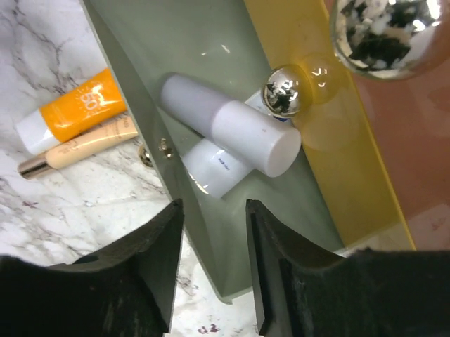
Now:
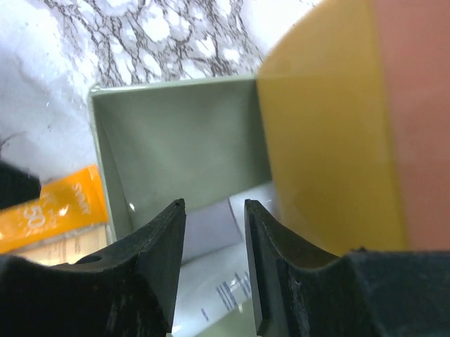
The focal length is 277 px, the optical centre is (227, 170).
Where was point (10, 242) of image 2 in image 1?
[77, 125]
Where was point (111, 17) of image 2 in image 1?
out of view
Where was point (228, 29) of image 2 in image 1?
out of view
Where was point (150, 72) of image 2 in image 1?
out of view
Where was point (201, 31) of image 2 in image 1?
out of view
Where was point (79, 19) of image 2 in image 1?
out of view
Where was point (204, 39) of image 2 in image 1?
out of view
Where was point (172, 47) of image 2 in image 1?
out of view
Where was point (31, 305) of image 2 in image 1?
on the gripper
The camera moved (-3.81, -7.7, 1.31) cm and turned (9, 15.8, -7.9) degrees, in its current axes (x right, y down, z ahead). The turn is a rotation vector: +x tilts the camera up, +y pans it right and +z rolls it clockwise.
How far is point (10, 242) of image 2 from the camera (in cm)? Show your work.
Match in image 1: (77, 125)
Lens distortion: small
Corrected for the turn = (77, 125) rotated by (-9, -15.8, 7.9) degrees = (-30, 134)
Parallax in y = 134 − 242 = -108 px
Pixels from centre = 134 − 170 = -36 px
Depth = (focal length × move down − pixels from centre × move ahead) / parallax = (277 × (-7.7) − (-36) × 1.31) / (-108) = (-2132.9 − (-47.16)) / (-108) = -2085.74 / (-108) = 19.3 cm
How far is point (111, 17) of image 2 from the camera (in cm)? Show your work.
Match in image 1: out of view, so can't triangulate
Depth by eye ≈ 22.2 cm
